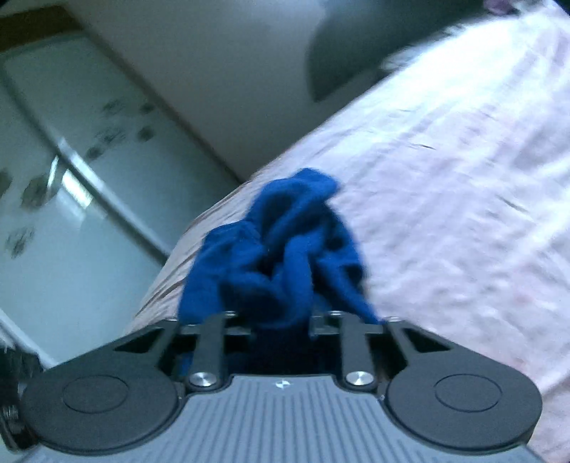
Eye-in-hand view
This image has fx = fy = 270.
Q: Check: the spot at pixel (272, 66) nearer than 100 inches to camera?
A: yes
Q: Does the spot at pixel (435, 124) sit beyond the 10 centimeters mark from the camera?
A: yes
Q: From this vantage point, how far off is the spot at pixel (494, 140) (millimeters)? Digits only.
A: 161
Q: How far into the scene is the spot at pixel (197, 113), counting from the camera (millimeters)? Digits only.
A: 1499
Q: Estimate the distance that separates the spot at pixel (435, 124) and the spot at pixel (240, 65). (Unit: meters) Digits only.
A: 1.399
